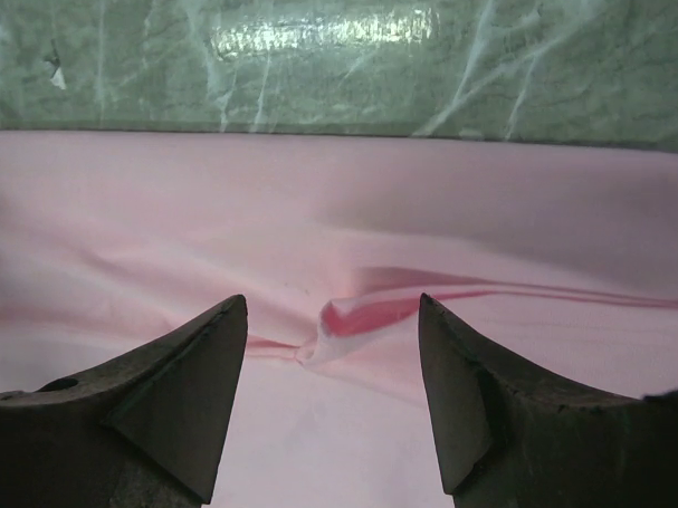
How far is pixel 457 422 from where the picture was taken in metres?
0.09

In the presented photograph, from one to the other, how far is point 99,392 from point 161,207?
17.2cm

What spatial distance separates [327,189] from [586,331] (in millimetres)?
119

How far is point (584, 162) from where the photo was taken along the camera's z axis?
0.481ft

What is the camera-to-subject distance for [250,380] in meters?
0.26

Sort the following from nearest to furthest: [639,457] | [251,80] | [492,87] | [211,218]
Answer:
1. [639,457]
2. [492,87]
3. [251,80]
4. [211,218]

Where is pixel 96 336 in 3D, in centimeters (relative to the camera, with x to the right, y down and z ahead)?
(-16.6, 5.7, 30.1)

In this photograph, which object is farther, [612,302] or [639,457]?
[612,302]

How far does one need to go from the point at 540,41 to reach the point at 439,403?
11.6cm

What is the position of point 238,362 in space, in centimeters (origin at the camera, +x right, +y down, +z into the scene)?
(-3.1, 3.4, 13.8)

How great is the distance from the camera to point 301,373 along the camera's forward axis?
241mm

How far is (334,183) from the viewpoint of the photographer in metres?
0.18

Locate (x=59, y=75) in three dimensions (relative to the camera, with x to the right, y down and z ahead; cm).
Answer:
(-13.9, -8.9, 21.8)

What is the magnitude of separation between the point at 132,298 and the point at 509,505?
0.25 meters

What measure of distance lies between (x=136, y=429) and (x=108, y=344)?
0.26m

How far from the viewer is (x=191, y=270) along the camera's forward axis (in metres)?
0.23

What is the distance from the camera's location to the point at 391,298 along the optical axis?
0.20 meters

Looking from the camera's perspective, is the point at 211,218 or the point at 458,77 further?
the point at 211,218

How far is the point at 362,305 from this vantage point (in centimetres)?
20.1

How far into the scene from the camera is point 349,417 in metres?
0.24

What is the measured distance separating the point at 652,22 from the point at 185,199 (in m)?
0.20

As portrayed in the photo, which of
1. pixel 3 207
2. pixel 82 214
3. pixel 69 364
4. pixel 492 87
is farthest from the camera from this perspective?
pixel 69 364

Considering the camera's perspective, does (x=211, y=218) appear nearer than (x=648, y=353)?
No
